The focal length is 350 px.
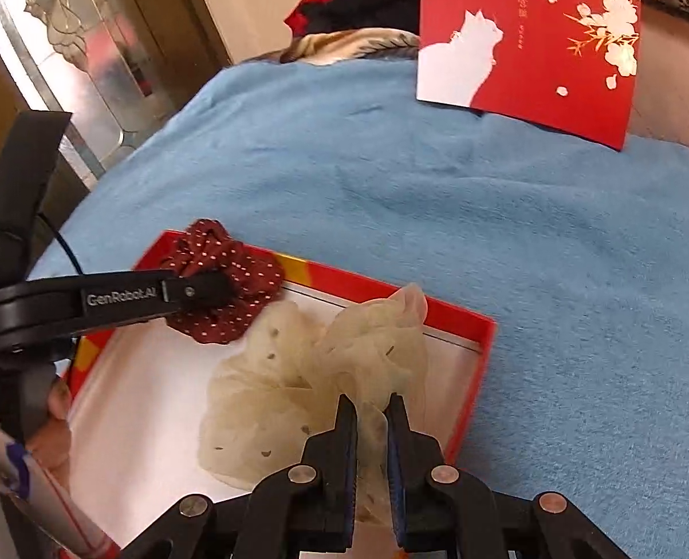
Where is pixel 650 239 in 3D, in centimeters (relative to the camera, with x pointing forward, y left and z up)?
(18.0, -21.7, 3.6)

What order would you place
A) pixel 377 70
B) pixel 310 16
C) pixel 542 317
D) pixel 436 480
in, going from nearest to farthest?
pixel 436 480 < pixel 542 317 < pixel 377 70 < pixel 310 16

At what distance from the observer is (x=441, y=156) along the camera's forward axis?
0.29 m

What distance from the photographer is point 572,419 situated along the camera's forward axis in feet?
0.45

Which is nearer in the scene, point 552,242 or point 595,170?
point 552,242

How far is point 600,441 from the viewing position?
125mm

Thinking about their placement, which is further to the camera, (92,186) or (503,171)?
(92,186)

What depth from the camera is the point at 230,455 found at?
0.13m

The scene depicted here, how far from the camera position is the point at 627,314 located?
0.16 m

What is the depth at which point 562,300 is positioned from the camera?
178mm

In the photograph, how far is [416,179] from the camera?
0.26 meters

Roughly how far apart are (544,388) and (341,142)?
29.1 centimetres

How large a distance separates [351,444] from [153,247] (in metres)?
0.25

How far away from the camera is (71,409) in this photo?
0.690 ft

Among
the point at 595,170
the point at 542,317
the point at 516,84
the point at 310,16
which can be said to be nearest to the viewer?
the point at 542,317

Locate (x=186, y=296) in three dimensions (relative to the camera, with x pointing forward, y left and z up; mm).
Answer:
(176, 85, -7)

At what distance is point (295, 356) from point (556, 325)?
141 mm

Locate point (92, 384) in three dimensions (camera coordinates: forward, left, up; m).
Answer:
(0.224, 0.208, -0.079)

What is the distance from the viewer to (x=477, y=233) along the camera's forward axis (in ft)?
0.73

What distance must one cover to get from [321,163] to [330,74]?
236 mm

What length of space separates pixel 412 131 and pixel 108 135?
2.883ft

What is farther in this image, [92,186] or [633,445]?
[92,186]

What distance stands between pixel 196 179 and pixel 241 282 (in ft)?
0.79
